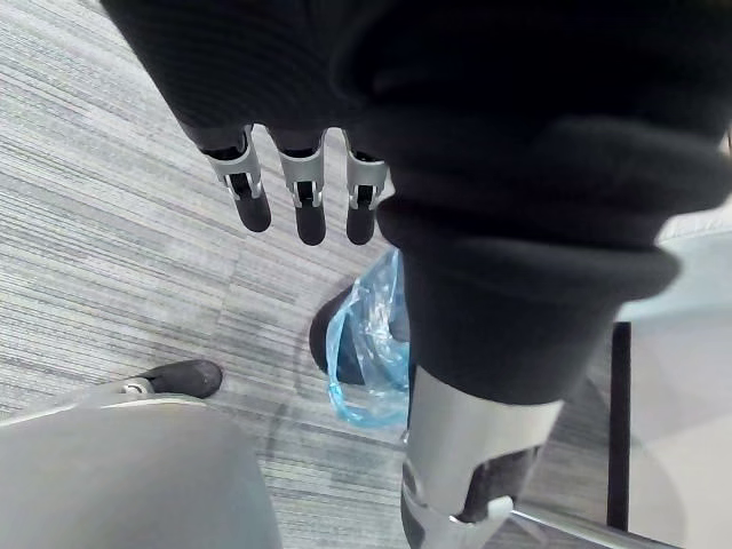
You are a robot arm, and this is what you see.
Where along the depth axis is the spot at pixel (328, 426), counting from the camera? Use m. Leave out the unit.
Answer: 0.593
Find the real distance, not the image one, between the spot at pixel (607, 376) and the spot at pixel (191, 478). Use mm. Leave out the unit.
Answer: 1128
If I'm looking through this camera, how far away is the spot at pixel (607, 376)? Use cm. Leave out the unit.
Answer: 98.4
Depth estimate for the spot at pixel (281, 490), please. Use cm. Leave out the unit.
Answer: 54.3
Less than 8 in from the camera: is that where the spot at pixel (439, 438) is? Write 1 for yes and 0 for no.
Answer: 1
